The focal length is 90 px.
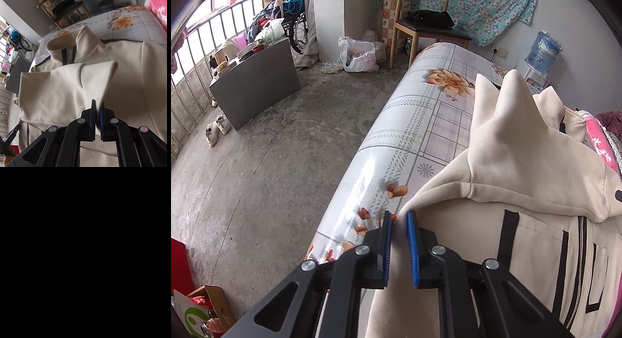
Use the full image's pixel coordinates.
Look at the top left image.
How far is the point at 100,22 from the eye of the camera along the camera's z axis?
0.968 feet

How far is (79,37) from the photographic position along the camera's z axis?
218mm

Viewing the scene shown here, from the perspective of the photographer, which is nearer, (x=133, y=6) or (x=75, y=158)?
(x=75, y=158)

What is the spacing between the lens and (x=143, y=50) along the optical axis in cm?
14.3

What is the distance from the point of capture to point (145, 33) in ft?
0.570

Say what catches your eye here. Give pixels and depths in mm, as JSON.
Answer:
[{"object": "collar", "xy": [69, 47], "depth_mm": 275}]

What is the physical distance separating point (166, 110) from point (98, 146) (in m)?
0.139

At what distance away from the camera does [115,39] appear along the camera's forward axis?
21.6cm

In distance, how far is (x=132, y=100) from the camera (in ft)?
0.466

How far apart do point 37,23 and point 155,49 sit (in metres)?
1.643

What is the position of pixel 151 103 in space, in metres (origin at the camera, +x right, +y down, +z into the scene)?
(0.107, 0.033, 0.119)

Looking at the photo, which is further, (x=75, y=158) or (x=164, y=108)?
(x=164, y=108)

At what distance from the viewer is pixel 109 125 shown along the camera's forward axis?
0.076 metres

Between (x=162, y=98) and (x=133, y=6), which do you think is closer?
(x=162, y=98)

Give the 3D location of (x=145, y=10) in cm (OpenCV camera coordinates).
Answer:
(21.0, -26.5, 20.1)

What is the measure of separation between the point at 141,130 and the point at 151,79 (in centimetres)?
10.8

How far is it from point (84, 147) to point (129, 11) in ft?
1.418

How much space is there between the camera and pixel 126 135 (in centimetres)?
5.8
